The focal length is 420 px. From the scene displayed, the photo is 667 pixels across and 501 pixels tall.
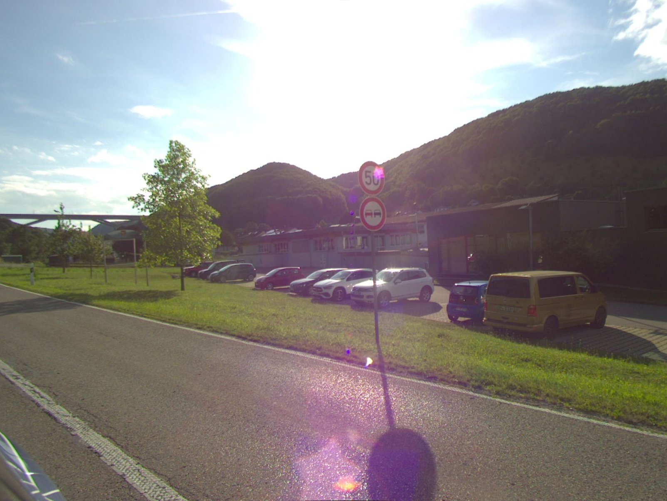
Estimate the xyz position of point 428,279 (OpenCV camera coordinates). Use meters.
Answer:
(4.89, 1.47, 21.23)

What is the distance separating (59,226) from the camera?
145 feet

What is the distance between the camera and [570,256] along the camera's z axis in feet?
72.4

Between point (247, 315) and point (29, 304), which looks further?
point (29, 304)

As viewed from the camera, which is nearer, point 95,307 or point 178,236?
point 95,307

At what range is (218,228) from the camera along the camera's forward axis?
23.4 m

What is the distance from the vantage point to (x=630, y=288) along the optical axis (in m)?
21.5

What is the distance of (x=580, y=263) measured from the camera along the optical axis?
70.2 ft

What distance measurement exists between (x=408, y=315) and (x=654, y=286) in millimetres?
13973

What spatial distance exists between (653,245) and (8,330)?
84.7ft

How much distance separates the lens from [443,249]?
33.1 metres

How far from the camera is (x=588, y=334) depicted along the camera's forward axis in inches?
502

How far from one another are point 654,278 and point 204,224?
23.6 metres

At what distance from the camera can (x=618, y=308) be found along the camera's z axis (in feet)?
56.8

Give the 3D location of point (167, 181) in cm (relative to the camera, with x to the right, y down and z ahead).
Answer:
(-885, -356, 2248)

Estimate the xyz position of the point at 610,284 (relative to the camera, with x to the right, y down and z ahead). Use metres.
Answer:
(15.26, 1.84, 22.45)

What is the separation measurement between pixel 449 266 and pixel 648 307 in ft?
51.0

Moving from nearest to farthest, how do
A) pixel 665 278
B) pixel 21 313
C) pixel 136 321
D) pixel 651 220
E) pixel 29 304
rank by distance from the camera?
pixel 136 321, pixel 21 313, pixel 29 304, pixel 665 278, pixel 651 220

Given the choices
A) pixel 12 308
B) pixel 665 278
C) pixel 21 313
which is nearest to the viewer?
pixel 21 313

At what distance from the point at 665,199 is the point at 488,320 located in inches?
563

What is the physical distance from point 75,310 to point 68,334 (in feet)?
13.3

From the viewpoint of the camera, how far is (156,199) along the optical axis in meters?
23.4

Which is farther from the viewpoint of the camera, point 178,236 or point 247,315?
point 178,236
